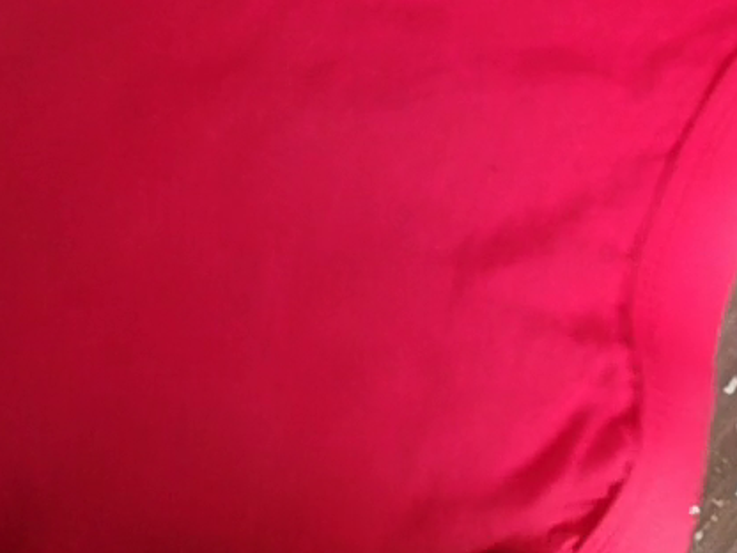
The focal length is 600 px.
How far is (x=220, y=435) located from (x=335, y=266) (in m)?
0.025

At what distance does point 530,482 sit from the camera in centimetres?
9.1

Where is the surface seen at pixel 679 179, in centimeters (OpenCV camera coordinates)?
(5.4, -1.8, 9.3)

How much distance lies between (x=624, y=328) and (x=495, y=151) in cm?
4.0

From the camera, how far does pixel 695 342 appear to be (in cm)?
10.1

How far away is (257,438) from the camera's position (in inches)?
2.86

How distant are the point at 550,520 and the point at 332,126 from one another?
7.3cm

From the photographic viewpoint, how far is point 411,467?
0.082 m

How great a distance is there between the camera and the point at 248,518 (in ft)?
0.238

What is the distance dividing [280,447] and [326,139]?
39mm

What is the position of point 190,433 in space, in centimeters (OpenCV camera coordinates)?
(-2.2, 1.9, 6.9)

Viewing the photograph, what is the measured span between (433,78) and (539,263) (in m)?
0.032

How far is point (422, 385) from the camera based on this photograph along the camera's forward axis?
3.21 inches

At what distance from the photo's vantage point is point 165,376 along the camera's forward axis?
6.8 cm

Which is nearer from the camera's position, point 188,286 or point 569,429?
point 188,286

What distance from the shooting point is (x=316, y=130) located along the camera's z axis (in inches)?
2.75

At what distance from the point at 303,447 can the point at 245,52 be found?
0.049 meters

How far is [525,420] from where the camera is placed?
3.51 inches

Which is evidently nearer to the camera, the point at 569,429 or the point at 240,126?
the point at 240,126

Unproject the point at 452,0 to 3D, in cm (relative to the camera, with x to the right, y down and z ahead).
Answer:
(1.0, -3.7, 7.3)
